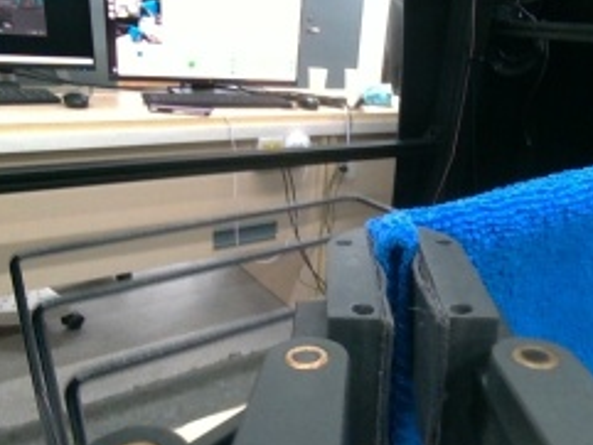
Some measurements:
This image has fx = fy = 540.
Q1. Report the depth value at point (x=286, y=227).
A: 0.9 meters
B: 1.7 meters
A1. B

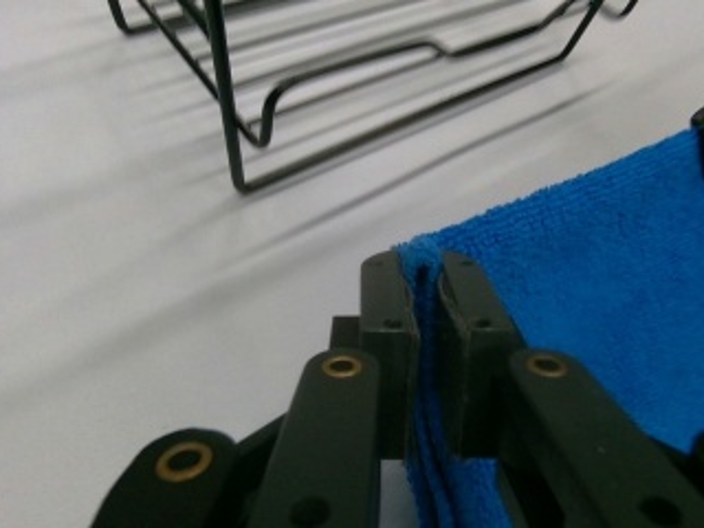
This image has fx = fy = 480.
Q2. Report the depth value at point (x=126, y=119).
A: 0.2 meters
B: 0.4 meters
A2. A

